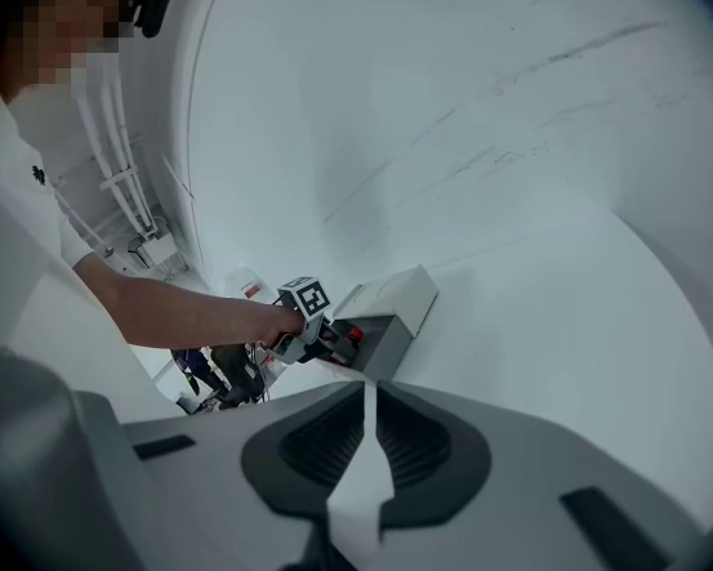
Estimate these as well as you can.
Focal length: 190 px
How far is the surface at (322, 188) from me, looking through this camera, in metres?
Its depth is about 0.571m.
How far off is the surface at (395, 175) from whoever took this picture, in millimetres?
Approximately 425mm.
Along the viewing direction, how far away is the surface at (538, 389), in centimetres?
Approximately 13.8cm.
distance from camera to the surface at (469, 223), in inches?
Maybe 15.5in.
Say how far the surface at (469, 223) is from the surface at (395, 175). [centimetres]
Approximately 21.0cm.
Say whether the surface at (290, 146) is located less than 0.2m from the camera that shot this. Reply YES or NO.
NO.
